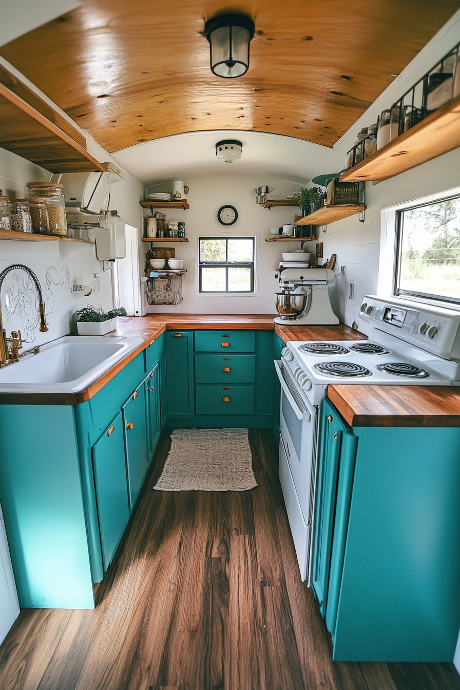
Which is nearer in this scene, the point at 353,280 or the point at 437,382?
the point at 437,382

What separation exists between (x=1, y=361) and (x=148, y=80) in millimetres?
1557

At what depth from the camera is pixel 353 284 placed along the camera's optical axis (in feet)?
9.26

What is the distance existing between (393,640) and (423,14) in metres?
2.27

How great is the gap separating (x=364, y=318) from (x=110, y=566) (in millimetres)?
1867

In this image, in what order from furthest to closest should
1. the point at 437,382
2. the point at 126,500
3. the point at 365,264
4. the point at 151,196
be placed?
the point at 151,196 → the point at 365,264 → the point at 126,500 → the point at 437,382

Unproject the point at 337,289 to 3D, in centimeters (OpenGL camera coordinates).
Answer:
(88, 46, -319)

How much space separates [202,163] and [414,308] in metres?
2.53

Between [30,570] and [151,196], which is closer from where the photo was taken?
[30,570]

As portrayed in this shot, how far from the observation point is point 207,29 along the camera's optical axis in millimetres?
1581

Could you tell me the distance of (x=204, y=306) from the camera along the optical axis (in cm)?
411

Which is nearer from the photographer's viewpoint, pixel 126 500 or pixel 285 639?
pixel 285 639

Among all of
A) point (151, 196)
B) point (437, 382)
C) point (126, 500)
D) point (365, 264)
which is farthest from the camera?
point (151, 196)

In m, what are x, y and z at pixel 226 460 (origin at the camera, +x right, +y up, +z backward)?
(-0.03, -0.85, -2.87)

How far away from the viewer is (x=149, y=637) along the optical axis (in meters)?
1.51

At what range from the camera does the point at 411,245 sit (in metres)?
2.12

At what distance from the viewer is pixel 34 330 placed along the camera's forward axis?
6.75ft

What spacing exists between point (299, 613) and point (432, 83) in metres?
2.06

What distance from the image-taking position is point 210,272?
4.09 meters

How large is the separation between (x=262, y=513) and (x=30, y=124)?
2208 millimetres

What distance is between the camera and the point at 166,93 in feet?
7.06

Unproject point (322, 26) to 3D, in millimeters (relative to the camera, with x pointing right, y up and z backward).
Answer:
(363, 1252, -1527)

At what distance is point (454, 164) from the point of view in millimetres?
1569
